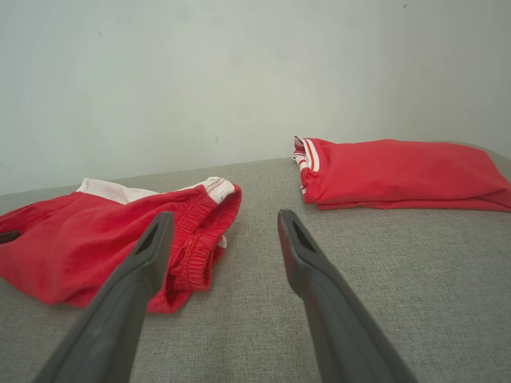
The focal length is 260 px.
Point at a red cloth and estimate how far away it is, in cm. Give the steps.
Location: (387, 173)
Endpoints: (301, 173), (504, 177)
Apparent span = sqrt((504 - 301)**2 + (177 - 173)**2) = 203 px
Real span ~ 19.9 cm
Depth = focal length * real span / apparent span = 260 * 19.9 / 203 = 25.5 cm
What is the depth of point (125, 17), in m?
0.461
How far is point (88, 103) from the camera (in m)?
0.544
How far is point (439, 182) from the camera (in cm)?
25.3
